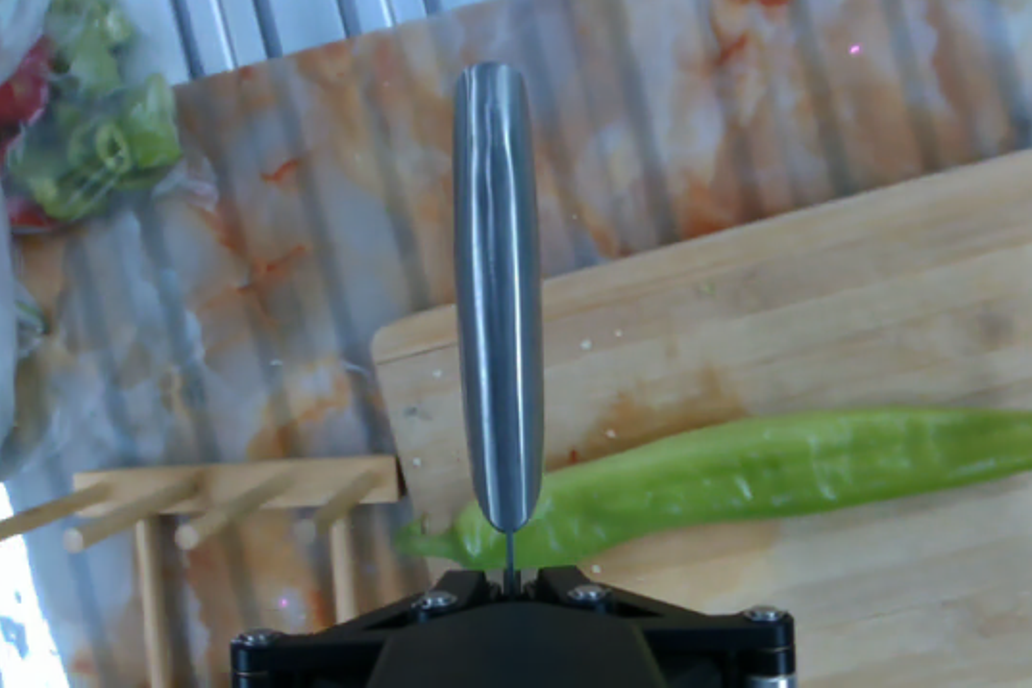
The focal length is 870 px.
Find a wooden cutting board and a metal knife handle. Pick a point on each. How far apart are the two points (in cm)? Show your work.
Wooden cutting board: pixel (933, 291), depth ≈ 37.8 cm
Metal knife handle: pixel (494, 160), depth ≈ 15.3 cm
Difference in the image plane ≈ 18.3 cm
Depth difference = 37.8 - 15.3 = 22.5 cm
Distance = √(difference in the image plane² + depth difference²) = √(18.3² + 22.5²) = 29.0 cm
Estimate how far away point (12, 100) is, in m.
0.388
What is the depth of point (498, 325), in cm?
15.5
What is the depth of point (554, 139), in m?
0.408
